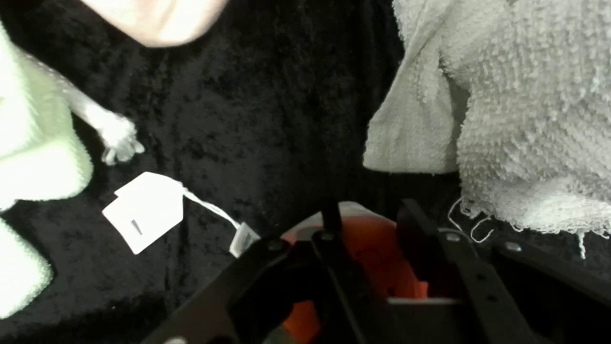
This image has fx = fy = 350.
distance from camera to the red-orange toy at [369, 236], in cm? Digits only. 15.6
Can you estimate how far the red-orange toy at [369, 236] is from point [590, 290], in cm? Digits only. 7.8
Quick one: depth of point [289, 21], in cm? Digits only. 18.4
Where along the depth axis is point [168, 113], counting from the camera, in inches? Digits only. 7.6
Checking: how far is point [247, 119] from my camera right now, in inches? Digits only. 7.7
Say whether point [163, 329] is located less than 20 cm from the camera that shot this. yes
